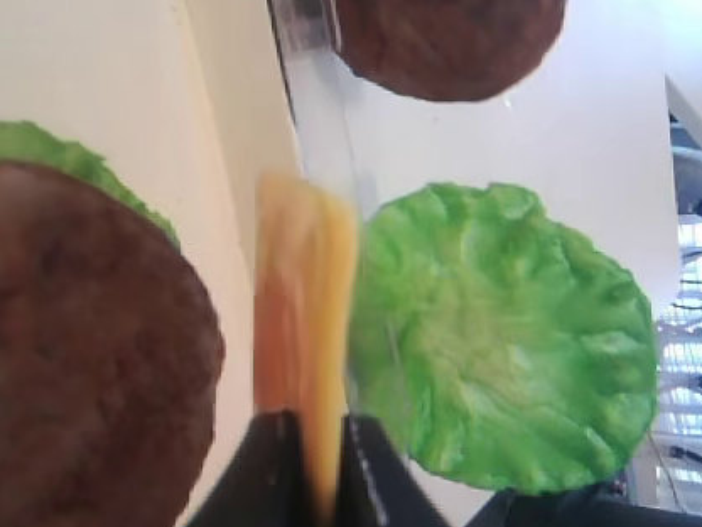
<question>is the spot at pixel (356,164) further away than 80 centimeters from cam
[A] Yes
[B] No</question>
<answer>[B]</answer>
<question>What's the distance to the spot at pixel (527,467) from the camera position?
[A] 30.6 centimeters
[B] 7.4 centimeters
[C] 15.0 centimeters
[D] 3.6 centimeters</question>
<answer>[A]</answer>
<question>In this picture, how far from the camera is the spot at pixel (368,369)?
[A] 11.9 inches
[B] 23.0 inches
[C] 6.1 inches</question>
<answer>[A]</answer>
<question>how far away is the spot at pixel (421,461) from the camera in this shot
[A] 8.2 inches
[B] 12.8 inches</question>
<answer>[B]</answer>
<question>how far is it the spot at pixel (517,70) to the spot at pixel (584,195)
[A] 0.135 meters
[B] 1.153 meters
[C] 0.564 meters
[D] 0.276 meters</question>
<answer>[D]</answer>
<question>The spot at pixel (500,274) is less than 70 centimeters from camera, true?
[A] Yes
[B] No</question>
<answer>[A]</answer>
